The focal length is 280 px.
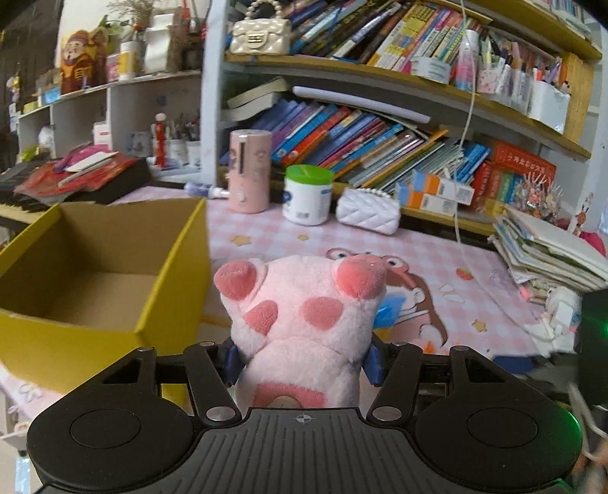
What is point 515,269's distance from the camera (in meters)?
0.433

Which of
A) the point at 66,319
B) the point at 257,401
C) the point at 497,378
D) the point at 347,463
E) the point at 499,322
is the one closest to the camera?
the point at 347,463

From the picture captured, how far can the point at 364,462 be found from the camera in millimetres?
45

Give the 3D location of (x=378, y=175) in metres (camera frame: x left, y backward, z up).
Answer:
(-0.172, -0.633, 0.204)

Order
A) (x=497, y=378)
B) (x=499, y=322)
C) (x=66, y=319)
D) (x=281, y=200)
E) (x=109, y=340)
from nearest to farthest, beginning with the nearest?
(x=497, y=378), (x=109, y=340), (x=66, y=319), (x=499, y=322), (x=281, y=200)

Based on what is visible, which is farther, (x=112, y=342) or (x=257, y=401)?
(x=112, y=342)

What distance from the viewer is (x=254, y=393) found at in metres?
0.099

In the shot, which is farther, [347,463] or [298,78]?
[298,78]

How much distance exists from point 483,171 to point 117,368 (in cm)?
74.6

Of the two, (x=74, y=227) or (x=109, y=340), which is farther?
(x=74, y=227)

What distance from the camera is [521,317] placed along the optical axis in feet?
1.234

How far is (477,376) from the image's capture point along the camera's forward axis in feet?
0.259

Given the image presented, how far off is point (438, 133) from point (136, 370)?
69.4 cm

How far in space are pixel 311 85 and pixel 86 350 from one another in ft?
2.215

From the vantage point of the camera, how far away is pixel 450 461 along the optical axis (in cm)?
4.1

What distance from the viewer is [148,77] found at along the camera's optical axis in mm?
575

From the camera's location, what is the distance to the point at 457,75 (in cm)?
45.4

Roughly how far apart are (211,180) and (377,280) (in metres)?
0.609

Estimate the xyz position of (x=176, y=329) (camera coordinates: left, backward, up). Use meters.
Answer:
(0.109, -0.217, -0.057)

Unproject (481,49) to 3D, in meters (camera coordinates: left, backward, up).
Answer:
(-0.390, -0.401, 0.472)

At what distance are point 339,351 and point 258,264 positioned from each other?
0.055 meters

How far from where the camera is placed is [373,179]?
2.096ft

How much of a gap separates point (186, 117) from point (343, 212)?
0.695m
